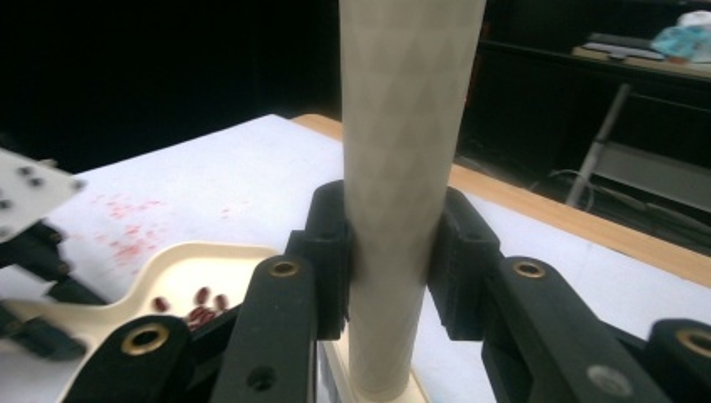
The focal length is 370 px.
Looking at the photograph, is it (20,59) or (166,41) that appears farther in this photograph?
(166,41)

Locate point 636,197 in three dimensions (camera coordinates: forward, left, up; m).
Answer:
(1.618, -1.260, 0.018)

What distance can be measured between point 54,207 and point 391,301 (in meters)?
0.201

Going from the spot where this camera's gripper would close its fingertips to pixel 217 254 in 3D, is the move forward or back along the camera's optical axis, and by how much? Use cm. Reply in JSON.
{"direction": "forward", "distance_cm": 21.8}

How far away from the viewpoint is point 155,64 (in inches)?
42.17

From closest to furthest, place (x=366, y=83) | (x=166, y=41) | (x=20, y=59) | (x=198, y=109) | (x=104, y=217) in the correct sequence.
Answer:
1. (x=366, y=83)
2. (x=104, y=217)
3. (x=20, y=59)
4. (x=166, y=41)
5. (x=198, y=109)

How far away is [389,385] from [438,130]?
94mm

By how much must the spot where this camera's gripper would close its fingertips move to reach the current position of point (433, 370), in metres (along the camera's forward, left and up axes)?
(0.142, -0.046, -0.112)

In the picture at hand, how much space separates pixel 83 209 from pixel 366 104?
1.404 ft

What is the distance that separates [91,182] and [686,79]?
3.897 ft

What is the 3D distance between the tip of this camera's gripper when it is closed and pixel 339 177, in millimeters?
364

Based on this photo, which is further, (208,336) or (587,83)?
(587,83)

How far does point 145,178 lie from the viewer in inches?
17.30

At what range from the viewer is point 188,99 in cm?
120.1

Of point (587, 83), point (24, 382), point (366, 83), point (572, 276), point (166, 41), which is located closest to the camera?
point (366, 83)

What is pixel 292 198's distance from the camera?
42.4cm

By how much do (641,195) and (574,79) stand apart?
24.10 inches

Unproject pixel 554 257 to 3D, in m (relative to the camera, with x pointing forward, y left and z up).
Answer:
(0.363, -0.199, -0.057)

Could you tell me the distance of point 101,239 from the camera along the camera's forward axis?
0.345m

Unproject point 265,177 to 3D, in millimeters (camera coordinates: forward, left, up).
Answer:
(461, 113, 30)

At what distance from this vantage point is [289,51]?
1.495m

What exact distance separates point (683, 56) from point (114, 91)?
5.066 feet

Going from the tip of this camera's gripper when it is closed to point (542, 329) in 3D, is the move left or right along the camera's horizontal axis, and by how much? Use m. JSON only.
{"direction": "right", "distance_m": 0.020}

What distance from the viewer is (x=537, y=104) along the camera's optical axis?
1644mm

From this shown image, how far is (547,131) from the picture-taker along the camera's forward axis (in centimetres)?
163.6

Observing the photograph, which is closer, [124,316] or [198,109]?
[124,316]

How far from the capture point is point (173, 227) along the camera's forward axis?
367 millimetres
